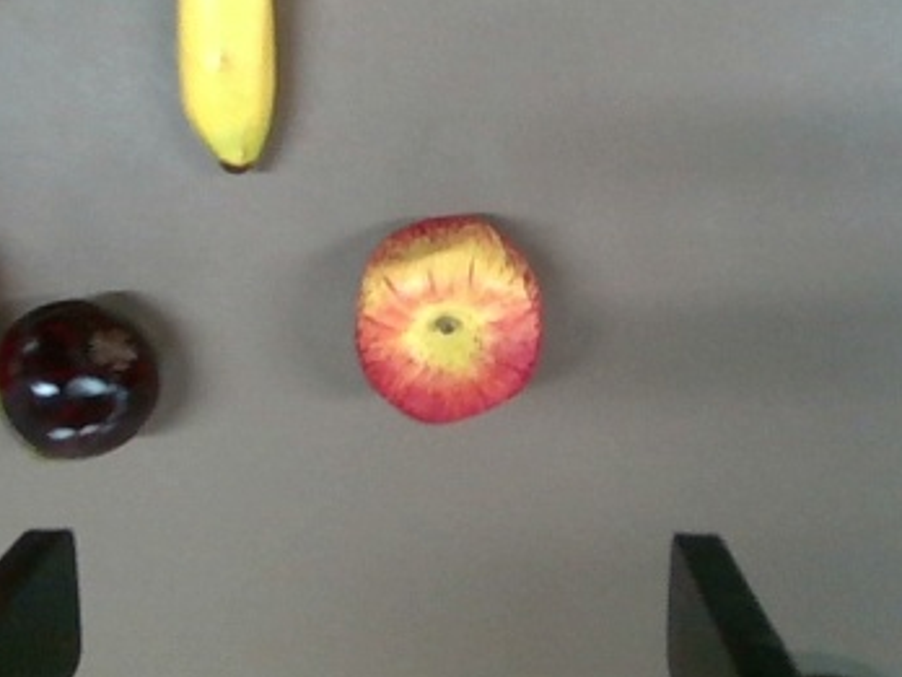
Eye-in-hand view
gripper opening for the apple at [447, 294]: 6.3 cm
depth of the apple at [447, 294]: 34.2 cm
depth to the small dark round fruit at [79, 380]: 36.3 cm
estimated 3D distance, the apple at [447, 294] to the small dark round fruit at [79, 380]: 13.9 cm
